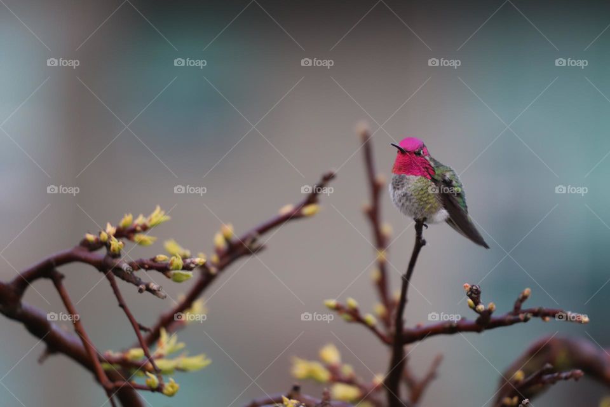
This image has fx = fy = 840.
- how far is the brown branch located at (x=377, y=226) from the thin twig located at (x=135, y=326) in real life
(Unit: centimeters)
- Roughly 16.4 cm.
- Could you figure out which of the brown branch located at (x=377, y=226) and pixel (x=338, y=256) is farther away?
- Pixel (x=338, y=256).
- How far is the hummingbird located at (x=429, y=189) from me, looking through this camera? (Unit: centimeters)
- Roughly 50.6 cm.
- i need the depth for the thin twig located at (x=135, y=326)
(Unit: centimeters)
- Roughly 41.9 cm.
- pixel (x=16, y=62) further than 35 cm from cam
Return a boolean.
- True
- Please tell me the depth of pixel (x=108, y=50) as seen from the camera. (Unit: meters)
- Roughly 0.672 m.
